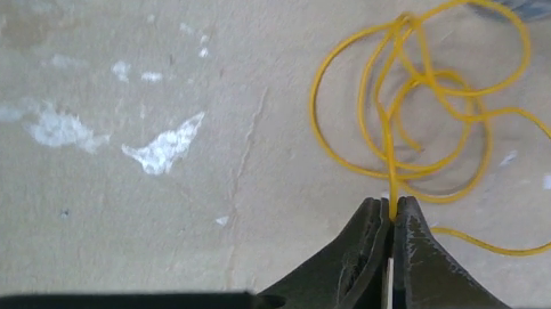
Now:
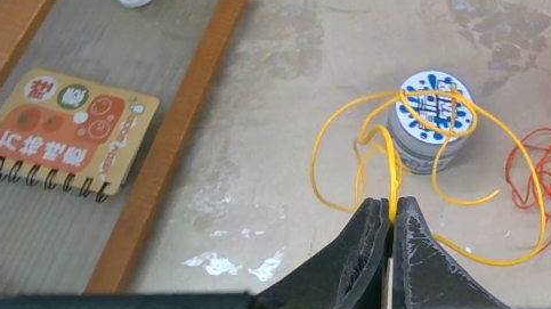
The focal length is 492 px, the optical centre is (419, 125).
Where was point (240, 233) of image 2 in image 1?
[107, 71]
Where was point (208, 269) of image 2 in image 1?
[39, 135]
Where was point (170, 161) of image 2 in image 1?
out of view
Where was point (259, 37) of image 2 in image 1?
out of view
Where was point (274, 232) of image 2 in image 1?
[180, 82]
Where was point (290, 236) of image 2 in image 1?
[213, 96]
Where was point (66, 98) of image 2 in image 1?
out of view
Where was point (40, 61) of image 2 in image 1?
out of view
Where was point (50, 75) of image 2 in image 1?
out of view
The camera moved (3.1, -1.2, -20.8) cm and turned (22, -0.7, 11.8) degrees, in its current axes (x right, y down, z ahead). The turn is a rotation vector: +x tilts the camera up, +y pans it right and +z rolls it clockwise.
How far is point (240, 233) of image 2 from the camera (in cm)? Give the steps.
In image 1: (107, 71)
Lens distortion: small
Without the rotation = (107, 71) rotated by (-22, 0.7, -11.8) degrees = (113, 331)
Parallax in x = 113 - 240 = -127 px
Pixels from centre = 113 - 419 = -306 px
Depth = (focal length · move right - pixels from centre · move ahead) / parallax = (492 · 3.1 - (-306) · (-20.8)) / (-127) = (1525.2 - 6364.8) / (-127) = -4839.6 / (-127) = 38.1 cm
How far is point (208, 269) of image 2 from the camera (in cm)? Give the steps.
In image 1: (39, 135)
Lens distortion: small
Without the rotation = (39, 135) rotated by (-22, 0.7, -11.8) degrees = (35, 423)
Parallax in x = 35 - 208 = -173 px
Pixels from centre = 35 - 419 = -384 px
Depth = (focal length · move right - pixels from centre · move ahead) / parallax = (492 · 3.1 - (-384) · (-20.8)) / (-173) = (1525.2 - 7987.2) / (-173) = -6462 / (-173) = 37.4 cm
